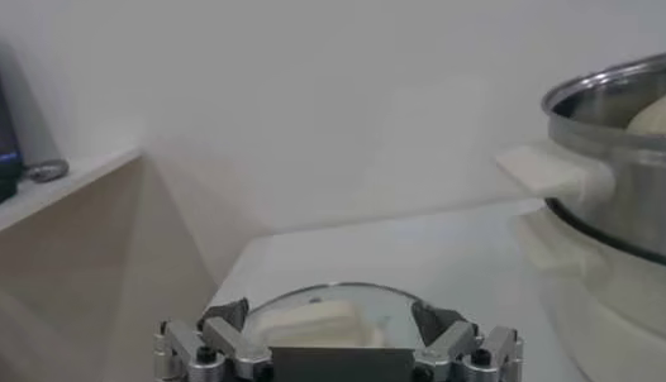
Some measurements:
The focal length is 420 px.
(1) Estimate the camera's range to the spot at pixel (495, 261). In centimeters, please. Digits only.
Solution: 52.3
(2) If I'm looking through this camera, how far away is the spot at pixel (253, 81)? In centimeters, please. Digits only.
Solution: 66.6
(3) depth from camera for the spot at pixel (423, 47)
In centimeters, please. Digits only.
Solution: 61.2
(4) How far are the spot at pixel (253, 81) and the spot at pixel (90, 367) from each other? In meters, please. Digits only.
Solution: 0.818
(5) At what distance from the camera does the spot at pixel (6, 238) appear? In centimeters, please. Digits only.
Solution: 85.9
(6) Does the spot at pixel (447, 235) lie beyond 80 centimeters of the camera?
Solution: nope
